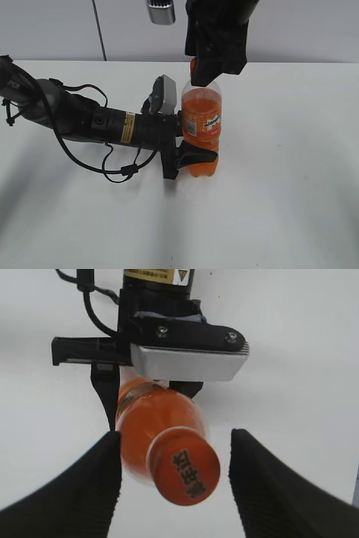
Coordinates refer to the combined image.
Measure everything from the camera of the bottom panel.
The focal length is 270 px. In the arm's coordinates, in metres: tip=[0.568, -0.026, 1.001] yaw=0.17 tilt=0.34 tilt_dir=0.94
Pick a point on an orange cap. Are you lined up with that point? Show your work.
Orange cap: at (187, 473)
Going straight down, the gripper lands at: (178, 451)
Gap right in the image: about 0.002 m
Gap up in the image: about -0.006 m
Image right, in the arm's axes = (cos(yaw), sin(yaw)) = (cos(0.17), sin(0.17)) = (0.986, 0.169)
Image up, in the arm's axes = (-sin(yaw), cos(yaw)) = (-0.169, 0.986)
Move = gap right * image right + gap up * image up = 0.002 * (0.986, 0.169) + (-0.006) * (-0.169, 0.986) = (0.003, -0.006) m
Target = tip + move = (0.568, -0.026) + (0.003, -0.006) = (0.571, -0.032) m
Length of the move = sqrt(0.003^2 + (-0.006)^2) = 0.007 m
Lined up (within 0.02 m)? 0.007 < 0.02, so yes
